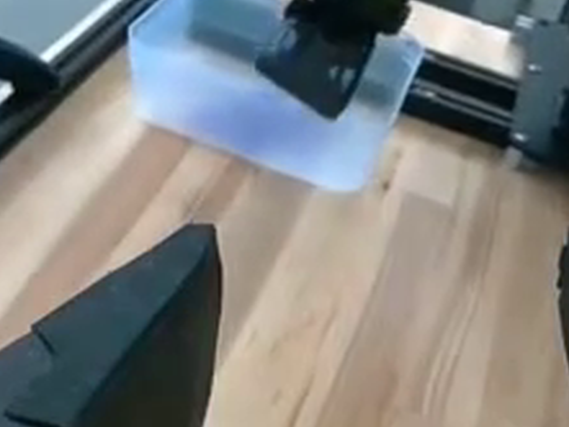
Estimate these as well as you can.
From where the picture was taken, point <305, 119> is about 54.5 cm away.
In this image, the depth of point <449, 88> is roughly 66.1 cm.
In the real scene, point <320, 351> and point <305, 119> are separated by 15.7 cm, point to point.
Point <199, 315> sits 9.4 cm from the camera.
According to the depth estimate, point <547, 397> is 47.0 cm from the camera.
